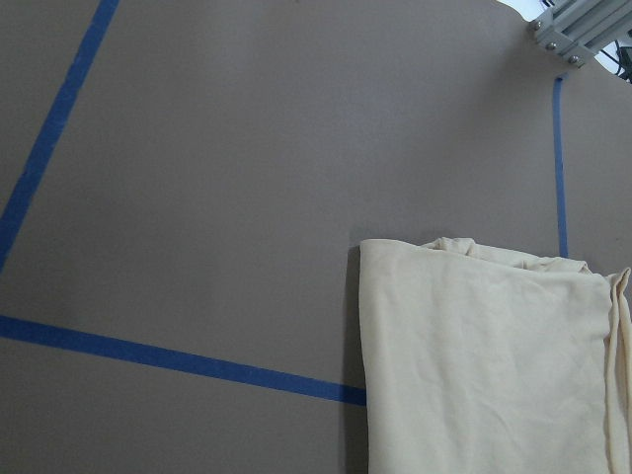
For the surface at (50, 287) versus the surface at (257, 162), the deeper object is the surface at (257, 162).
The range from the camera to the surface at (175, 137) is twenty-eight centimetres.
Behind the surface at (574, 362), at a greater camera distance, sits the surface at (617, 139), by thirteen centimetres.
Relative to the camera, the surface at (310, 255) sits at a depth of thirty centimetres.
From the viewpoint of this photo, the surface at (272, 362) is twenty-seven centimetres away.
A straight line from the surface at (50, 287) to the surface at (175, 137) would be eleven centimetres long.
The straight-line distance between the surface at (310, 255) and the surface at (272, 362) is seven centimetres.
